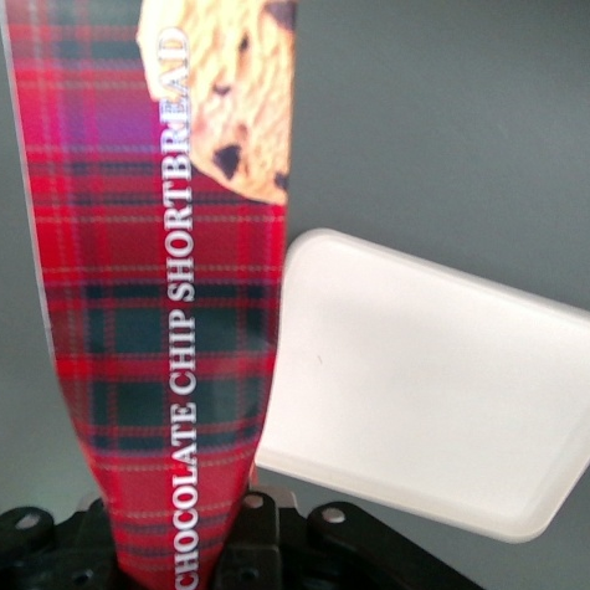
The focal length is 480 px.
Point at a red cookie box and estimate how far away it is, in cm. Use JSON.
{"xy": [167, 311], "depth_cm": 8.5}
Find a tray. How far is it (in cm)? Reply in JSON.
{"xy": [434, 386], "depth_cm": 50.4}
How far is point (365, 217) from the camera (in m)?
0.46
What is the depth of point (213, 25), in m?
0.07
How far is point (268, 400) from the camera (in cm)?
9.5
